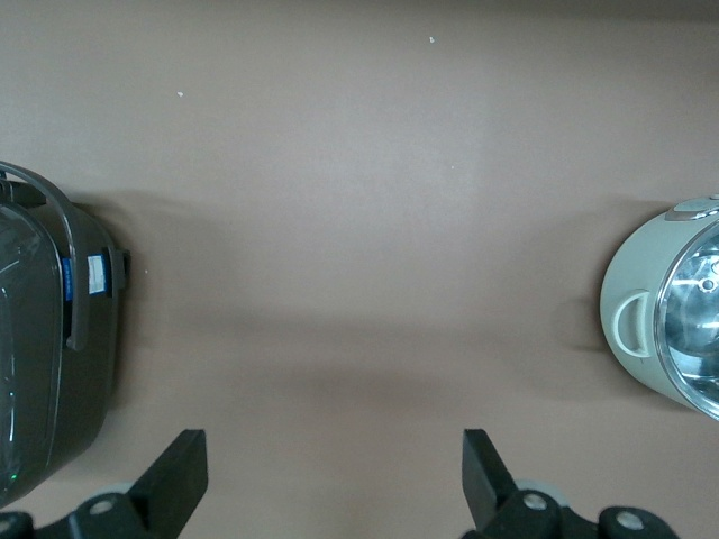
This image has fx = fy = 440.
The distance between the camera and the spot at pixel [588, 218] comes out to 22.4 inches.
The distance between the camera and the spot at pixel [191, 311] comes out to 23.7 inches.
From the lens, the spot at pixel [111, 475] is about 24.7 inches away.
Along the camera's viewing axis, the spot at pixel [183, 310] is 23.7 inches out.
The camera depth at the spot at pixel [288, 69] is 22.4 inches.
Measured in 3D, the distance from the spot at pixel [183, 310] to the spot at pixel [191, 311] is 0.4 inches.
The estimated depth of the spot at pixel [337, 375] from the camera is 23.6 inches.
